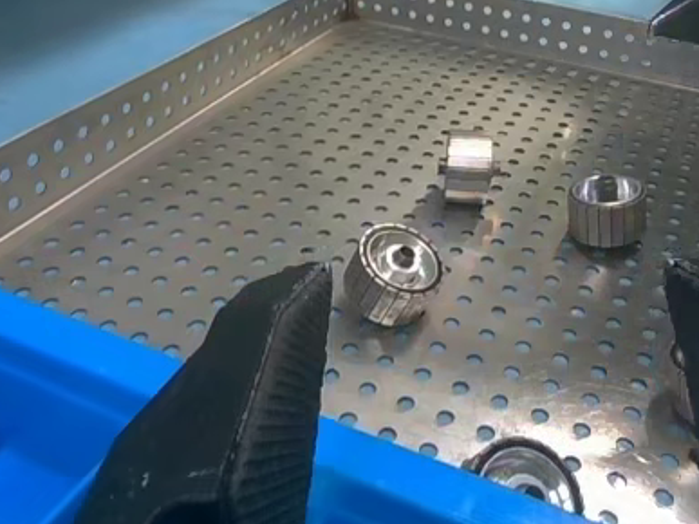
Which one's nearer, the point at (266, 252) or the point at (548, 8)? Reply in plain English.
Of the point at (266, 252) and the point at (548, 8), the camera is closer to the point at (266, 252).

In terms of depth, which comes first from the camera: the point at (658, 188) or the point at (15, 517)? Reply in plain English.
Comparing the point at (658, 188) with the point at (15, 517), the nearer to the camera is the point at (15, 517).

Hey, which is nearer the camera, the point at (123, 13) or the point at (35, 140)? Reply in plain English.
Of the point at (123, 13) and the point at (35, 140), the shallower in depth is the point at (35, 140).

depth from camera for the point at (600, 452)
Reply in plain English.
The camera is separated from the point at (600, 452) by 229 millimeters.

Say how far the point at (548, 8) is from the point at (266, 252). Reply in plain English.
The vector from the point at (548, 8) to the point at (266, 252) has a length of 300 millimeters.

